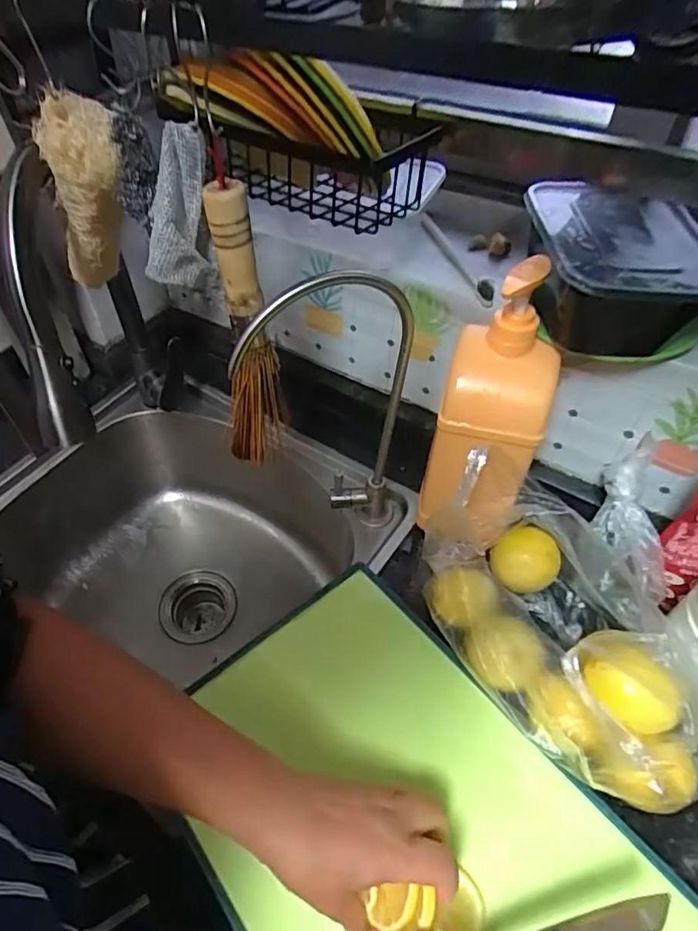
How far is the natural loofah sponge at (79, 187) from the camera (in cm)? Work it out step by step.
Opposite edges: (65, 88), (102, 287)
True span across the view ≈ 18.0 cm
Apparent span = √((102 − 65)² + (287 − 88)²) = 202 px
Focal length ≈ 550 px
Depth = focal length × true span / apparent span = 550 × 18.0 / 202 = 49.0 cm
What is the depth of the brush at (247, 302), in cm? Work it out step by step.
Opposite edges: (227, 178), (262, 463)
True span across the view ≈ 23.6 cm
Apparent span = √((262 − 227)² + (463 − 178)²) = 287 px
Depth = focal length × true span / apparent span = 550 × 23.6 / 287 = 45.2 cm
